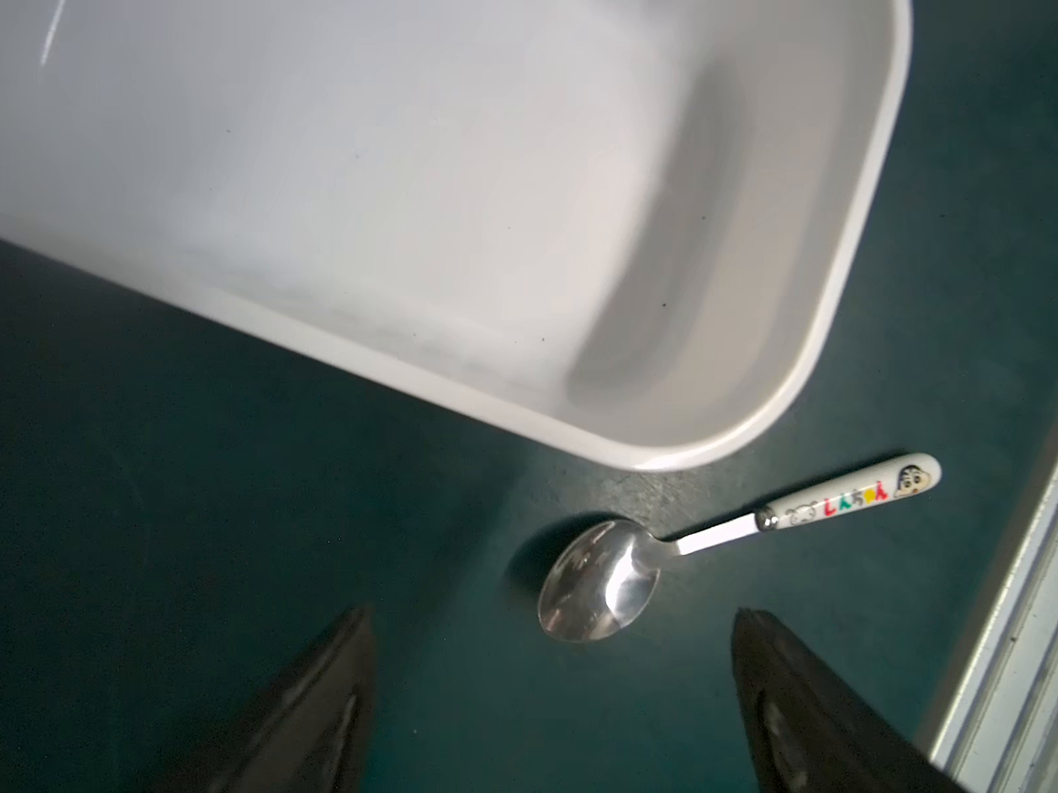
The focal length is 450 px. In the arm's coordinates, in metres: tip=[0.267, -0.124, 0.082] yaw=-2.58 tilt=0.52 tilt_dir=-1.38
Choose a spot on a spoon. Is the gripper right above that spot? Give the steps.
Spoon: pixel (604, 576)
Where the gripper would land: (522, 534)
Gap right in the picture ~ 0.025 m
Gap up in the picture ~ -0.009 m
Picture right, in the arm's axes = (cos(yaw), sin(yaw)) = (cos(-2.58), sin(-2.58)) = (-0.846, -0.533)
Picture up, in the arm's axes = (-sin(yaw), cos(yaw)) = (0.533, -0.846)
Move = gap right * picture right + gap up * picture up = 0.025 * (-0.846, -0.533) + (-0.009) * (0.533, -0.846) = (-0.026, -0.006) m
Goal = tip + move = (0.267, -0.124) + (-0.026, -0.006) = (0.241, -0.130) m
Length of the move = sqrt((-0.026)**2 + (-0.006)**2) = 0.027 m
Lined up (within 0.02 m)? 0.027 >= 0.02, so no
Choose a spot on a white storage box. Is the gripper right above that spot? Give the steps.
White storage box: pixel (533, 207)
Where the gripper would land: (522, 534)
Gap right in the picture ~ 0.004 m
Gap up in the picture ~ 0.112 m
Picture right, in the arm's axes = (cos(yaw), sin(yaw)) = (cos(-2.58), sin(-2.58)) = (-0.846, -0.533)
Picture up, in the arm's axes = (-sin(yaw), cos(yaw)) = (0.533, -0.846)
Move = gap right * picture right + gap up * picture up = 0.004 * (-0.846, -0.533) + 0.112 * (0.533, -0.846) = (0.056, -0.097) m
Goal = tip + move = (0.267, -0.124) + (0.056, -0.097) = (0.323, -0.221) m
Length of the move = sqrt(0.056**2 + (-0.097)**2) = 0.112 m
Lined up (within 0.02 m)? 0.112 >= 0.02, so no
